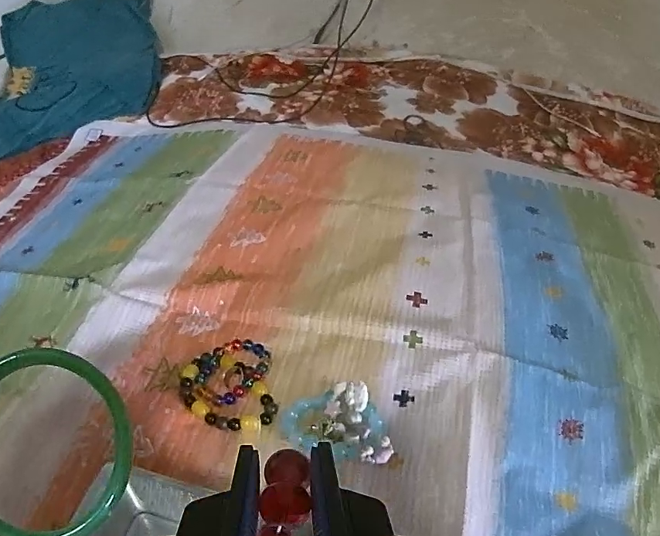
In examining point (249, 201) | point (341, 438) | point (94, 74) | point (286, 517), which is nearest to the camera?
point (286, 517)

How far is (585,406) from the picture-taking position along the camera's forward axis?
13.43 inches

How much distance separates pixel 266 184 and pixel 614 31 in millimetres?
795

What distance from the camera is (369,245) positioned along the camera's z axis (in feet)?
1.656

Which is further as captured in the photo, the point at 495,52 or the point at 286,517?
the point at 495,52

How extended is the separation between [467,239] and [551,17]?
641mm

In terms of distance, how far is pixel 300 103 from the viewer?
839 mm

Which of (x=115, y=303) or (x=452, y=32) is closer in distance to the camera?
(x=115, y=303)

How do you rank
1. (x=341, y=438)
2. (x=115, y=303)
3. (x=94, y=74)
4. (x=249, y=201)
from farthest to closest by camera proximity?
(x=94, y=74), (x=249, y=201), (x=115, y=303), (x=341, y=438)

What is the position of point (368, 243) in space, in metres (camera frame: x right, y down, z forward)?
(0.041, -0.027, 0.510)

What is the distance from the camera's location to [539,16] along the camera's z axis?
31.85 inches

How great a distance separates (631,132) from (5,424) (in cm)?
104.5

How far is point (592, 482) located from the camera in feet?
0.950

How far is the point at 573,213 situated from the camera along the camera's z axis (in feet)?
1.968

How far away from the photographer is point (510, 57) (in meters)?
0.882

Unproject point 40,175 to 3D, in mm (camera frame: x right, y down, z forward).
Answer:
(-474, -174, 680)

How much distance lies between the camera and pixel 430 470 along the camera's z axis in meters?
0.299

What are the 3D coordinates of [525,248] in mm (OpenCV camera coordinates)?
(226, -29, 518)

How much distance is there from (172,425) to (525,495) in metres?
0.263

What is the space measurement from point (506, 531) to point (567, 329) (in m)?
0.222

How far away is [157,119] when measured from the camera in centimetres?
82.3

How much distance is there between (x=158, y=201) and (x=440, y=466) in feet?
1.503
